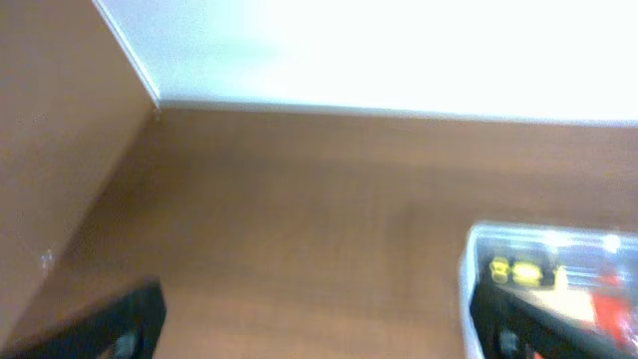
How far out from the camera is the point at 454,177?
0.57 meters

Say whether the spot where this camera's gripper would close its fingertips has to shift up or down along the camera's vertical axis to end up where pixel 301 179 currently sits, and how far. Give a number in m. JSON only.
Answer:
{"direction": "up", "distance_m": 0.036}

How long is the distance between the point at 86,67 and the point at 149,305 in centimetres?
68.0

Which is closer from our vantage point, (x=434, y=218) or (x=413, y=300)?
(x=413, y=300)

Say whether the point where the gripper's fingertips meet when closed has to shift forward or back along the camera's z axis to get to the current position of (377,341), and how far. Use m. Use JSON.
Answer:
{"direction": "forward", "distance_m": 0.338}

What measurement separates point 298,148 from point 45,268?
1.571ft

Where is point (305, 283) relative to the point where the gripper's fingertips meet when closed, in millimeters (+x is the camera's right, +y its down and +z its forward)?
(-22, 122, 393)

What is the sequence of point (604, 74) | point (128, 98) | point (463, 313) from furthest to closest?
point (128, 98) > point (604, 74) > point (463, 313)

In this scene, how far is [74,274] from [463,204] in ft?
2.16

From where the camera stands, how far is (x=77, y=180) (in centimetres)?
58.7

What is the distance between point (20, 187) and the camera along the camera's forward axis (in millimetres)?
495

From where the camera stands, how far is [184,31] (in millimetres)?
624

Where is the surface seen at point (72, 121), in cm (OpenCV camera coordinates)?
(-44.4, -10.6, 57.2)

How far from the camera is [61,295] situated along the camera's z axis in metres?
0.51

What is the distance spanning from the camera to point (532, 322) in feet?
0.23

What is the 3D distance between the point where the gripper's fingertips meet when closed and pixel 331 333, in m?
0.39

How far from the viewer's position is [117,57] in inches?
25.90

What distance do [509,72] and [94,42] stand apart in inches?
30.48

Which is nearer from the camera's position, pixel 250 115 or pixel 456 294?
pixel 456 294

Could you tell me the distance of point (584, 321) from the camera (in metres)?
0.42

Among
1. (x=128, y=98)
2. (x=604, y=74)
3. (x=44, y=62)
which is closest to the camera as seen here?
(x=44, y=62)

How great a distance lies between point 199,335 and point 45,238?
320 mm

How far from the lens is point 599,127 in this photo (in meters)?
0.61

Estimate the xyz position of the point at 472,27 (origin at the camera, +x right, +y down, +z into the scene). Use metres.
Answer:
(0.250, -0.253, 0.530)

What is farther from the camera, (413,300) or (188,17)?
(188,17)

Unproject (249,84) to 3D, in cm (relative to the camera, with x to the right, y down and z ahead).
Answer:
(-15.4, -20.9, 70.2)

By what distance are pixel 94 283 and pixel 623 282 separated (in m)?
0.79
